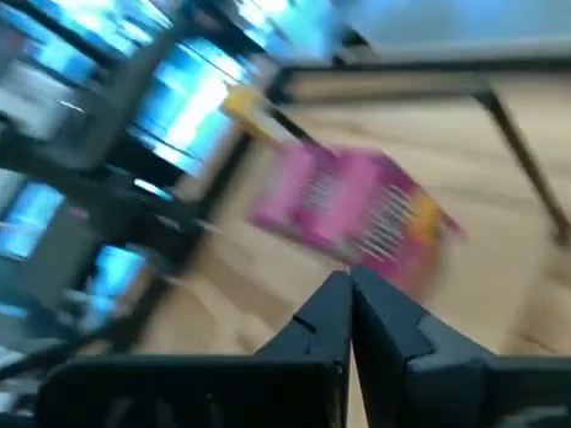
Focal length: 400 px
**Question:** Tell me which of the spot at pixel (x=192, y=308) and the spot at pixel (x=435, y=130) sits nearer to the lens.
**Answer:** spot at pixel (x=435, y=130)

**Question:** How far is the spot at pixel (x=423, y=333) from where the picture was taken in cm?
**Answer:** 6.5

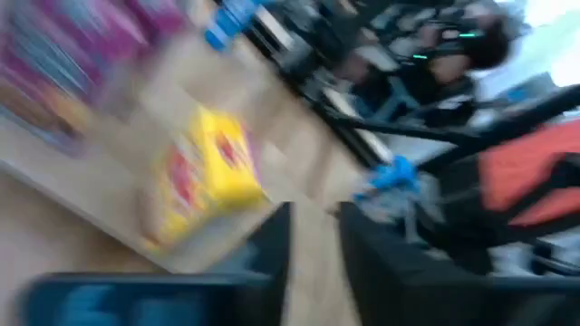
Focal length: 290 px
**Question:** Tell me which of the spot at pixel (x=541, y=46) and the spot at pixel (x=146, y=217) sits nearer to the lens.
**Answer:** spot at pixel (x=146, y=217)

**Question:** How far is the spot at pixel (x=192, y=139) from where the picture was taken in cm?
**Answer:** 22.0

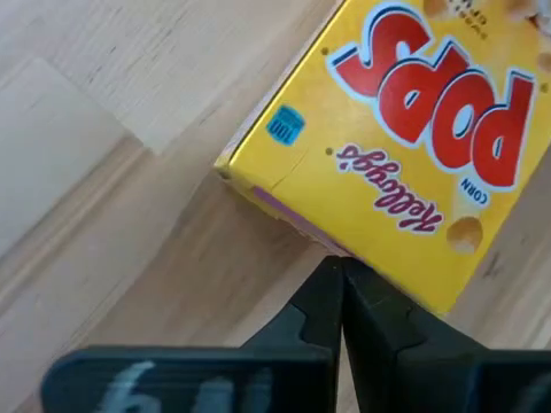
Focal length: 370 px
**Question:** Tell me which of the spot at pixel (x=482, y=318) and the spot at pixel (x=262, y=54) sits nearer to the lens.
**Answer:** spot at pixel (x=262, y=54)

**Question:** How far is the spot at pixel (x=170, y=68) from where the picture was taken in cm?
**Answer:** 12.1

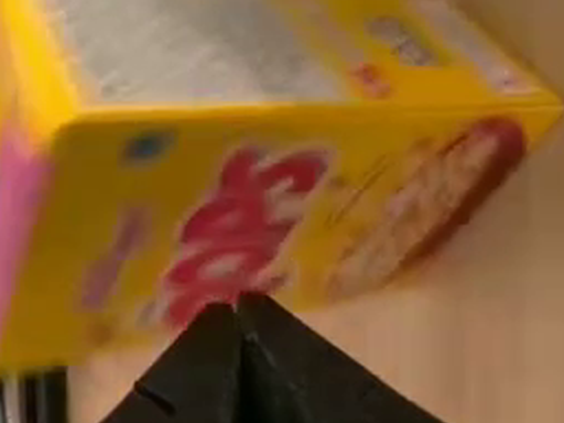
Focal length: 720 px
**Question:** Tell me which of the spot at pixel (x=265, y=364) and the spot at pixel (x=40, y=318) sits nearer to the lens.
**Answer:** spot at pixel (x=265, y=364)

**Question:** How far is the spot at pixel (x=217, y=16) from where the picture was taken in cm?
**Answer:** 14.0

